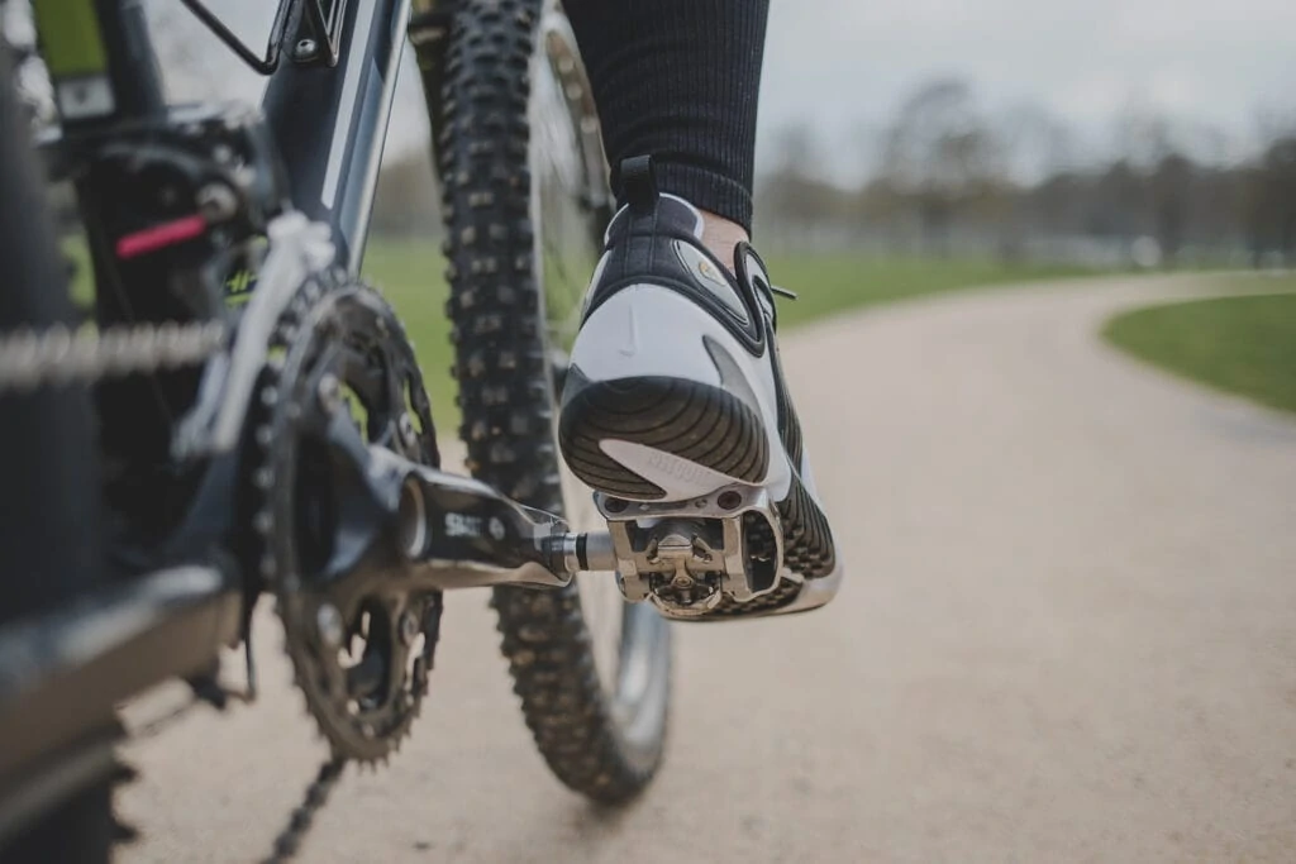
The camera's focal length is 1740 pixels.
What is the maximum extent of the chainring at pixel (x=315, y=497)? 16.3 cm
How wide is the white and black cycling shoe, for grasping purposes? 8.7 cm
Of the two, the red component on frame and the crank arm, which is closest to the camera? The red component on frame
